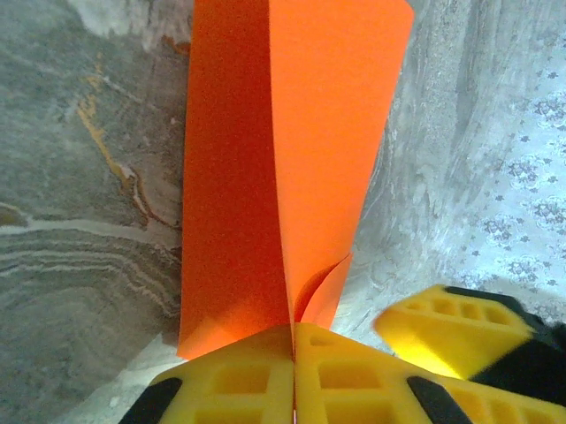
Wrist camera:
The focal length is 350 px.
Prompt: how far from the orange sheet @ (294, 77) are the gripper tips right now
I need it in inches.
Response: 2.7 inches.

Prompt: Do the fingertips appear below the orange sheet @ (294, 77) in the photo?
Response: Yes.

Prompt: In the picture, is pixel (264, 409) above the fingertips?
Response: No.

